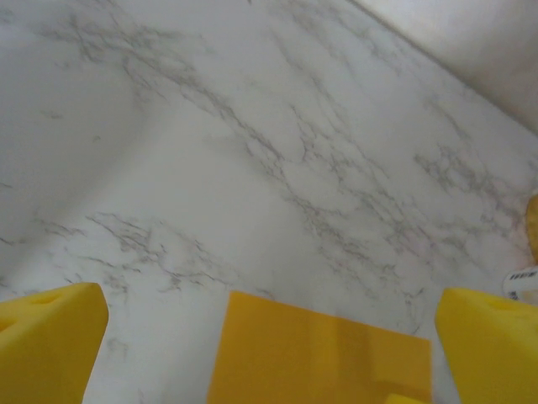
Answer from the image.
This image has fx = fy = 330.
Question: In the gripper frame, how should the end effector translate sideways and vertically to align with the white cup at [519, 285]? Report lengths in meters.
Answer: right: 0.264; down: 0.177

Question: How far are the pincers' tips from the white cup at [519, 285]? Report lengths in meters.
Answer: 0.372

